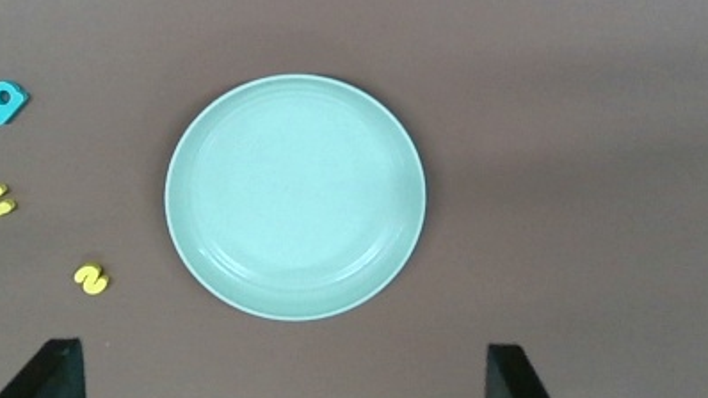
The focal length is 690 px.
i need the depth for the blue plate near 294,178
54.5 cm or so.
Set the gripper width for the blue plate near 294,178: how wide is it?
That'd be about 19.9 cm.
